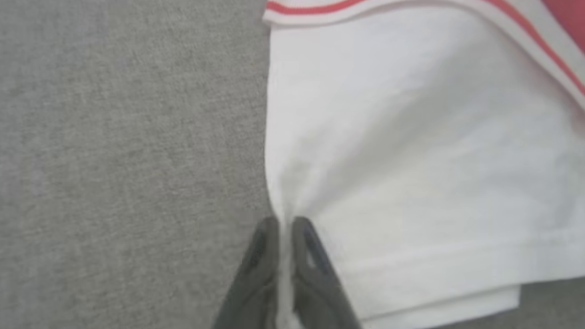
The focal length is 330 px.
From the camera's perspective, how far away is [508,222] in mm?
103

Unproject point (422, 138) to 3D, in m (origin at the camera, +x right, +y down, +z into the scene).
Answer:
(0.042, -0.008, 0.108)

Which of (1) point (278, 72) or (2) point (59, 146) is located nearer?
(2) point (59, 146)

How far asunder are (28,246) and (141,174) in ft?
0.114

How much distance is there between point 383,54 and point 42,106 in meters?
0.111

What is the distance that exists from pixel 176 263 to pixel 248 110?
0.057 meters

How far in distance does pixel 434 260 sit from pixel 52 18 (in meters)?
0.161

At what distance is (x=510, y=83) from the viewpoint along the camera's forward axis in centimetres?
11.3

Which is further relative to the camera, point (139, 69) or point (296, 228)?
point (139, 69)

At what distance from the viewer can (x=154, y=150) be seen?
102mm

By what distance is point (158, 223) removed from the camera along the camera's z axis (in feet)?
0.299

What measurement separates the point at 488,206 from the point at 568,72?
5.5cm

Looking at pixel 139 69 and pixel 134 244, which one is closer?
pixel 134 244

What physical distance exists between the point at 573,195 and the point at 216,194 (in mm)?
120

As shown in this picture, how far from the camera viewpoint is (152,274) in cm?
8.5

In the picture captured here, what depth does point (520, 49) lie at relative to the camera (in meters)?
0.111

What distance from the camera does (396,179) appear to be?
0.349 ft

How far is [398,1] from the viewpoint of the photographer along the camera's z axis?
0.110m

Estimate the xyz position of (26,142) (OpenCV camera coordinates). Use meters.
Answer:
(-0.081, -0.007, 0.096)

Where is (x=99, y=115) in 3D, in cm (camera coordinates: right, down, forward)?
(-6.2, -1.6, 10.5)

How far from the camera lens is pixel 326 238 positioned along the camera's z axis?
0.098 metres
